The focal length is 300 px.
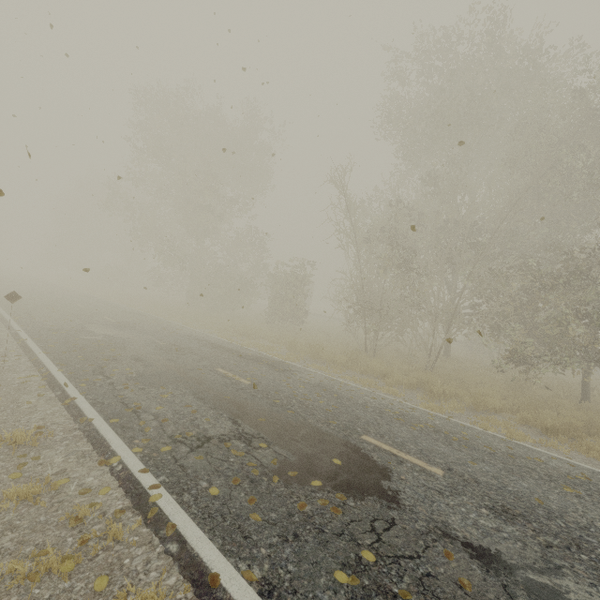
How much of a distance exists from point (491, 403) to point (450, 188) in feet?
32.7

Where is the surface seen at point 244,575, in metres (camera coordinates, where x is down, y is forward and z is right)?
(2.59, 2.83, -0.53)

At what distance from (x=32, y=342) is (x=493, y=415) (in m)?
14.2

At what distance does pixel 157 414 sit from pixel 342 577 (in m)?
4.24

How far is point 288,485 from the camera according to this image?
417 cm

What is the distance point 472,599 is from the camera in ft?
9.39

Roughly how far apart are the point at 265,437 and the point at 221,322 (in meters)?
16.4

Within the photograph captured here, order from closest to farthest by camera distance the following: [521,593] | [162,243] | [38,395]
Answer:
[521,593] < [38,395] < [162,243]

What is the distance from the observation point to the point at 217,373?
28.4ft

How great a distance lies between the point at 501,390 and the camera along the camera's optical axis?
11.9m

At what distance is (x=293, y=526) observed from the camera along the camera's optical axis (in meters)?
3.47

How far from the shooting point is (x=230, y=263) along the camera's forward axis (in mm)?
32906

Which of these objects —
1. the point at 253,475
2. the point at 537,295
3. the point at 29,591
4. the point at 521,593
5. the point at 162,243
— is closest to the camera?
the point at 29,591

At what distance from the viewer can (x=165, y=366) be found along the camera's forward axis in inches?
342

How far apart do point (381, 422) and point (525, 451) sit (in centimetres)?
320

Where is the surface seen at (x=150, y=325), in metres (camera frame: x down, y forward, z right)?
(1.29, 15.02, -7.48)

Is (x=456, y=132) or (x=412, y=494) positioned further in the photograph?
(x=456, y=132)

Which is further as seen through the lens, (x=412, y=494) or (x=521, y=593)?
(x=412, y=494)

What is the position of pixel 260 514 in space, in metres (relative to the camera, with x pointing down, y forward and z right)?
(2.57, 3.59, -0.48)

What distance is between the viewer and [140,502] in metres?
3.65

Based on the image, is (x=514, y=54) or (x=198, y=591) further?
(x=514, y=54)

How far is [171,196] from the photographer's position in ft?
77.5

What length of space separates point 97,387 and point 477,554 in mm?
7324
